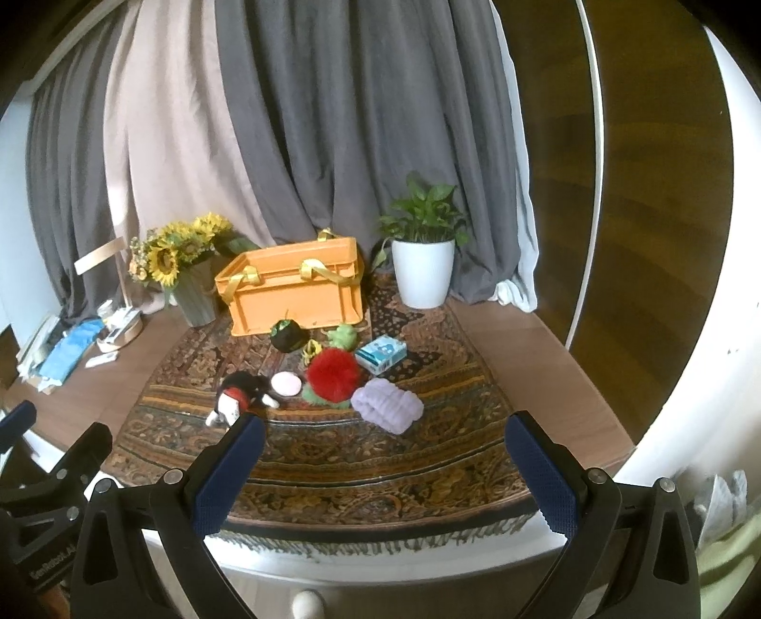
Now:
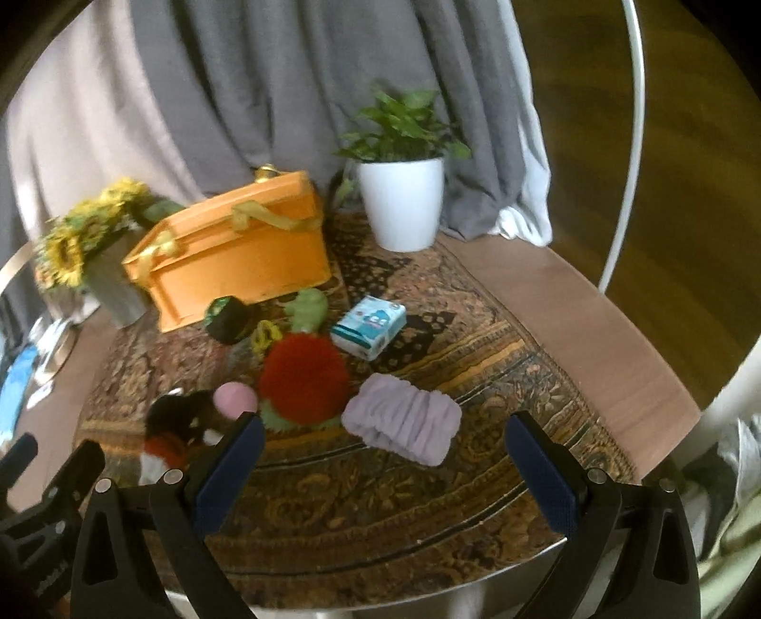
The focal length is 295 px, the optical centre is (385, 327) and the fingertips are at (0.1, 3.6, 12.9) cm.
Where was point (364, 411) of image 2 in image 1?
[363, 395]
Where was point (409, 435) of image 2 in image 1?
[385, 410]
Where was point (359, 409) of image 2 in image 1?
[360, 394]
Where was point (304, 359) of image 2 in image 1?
[335, 362]
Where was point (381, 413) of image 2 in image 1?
[372, 396]
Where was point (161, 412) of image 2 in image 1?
[233, 379]
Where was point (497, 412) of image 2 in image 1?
[450, 415]
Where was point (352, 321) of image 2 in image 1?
[370, 348]
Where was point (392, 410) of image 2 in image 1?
[378, 395]
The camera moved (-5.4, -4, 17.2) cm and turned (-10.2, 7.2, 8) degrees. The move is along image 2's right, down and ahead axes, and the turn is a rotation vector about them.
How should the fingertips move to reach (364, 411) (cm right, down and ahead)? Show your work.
In image 1: (363, 395)
Lens distortion: small
Without the rotation = (363, 395) rotated by (10.2, -7.2, -8) degrees = (332, 347)
Parallax in y = 347 − 411 = -64 px
Pixels from centre = 347 − 327 = 20 px
Depth = (focal length × move down − pixels from centre × move ahead) / parallax = (295 × (-4) − 20 × 17.2) / (-64) = (-1180 − 344) / (-64) = -1524 / (-64) = 23.8 cm
Right of the camera ≈ -1.7 cm
Down from the camera ≈ 7.0 cm
From the fingertips = (right, down, depth) − fingertips = (-1.7, 7.0, 23.8) − (0.1, 3.6, 12.9) = (-1.8, 3.4, 10.9) cm
Between the fingers? no
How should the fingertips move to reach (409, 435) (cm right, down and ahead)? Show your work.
In image 1: (385, 410)
Lens distortion: small
Without the rotation = (385, 410) rotated by (10.2, -7.2, -8) degrees = (356, 358)
Parallax in y = 358 − 435 = -77 px
Pixels from centre = 358 − 327 = 31 px
Depth = (focal length × move down − pixels from centre × move ahead) / parallax = (295 × (-4) − 31 × 17.2) / (-77) = (-1180 − 533.2) / (-77) = -1713.2 / (-77) = 22.2 cm
Right of the camera ≈ 1.9 cm
Down from the camera ≈ 8.6 cm
From the fingertips = (right, down, depth) − fingertips = (1.9, 8.6, 22.2) − (0.1, 3.6, 12.9) = (1.8, 5.0, 9.3) cm
Between the fingers? no
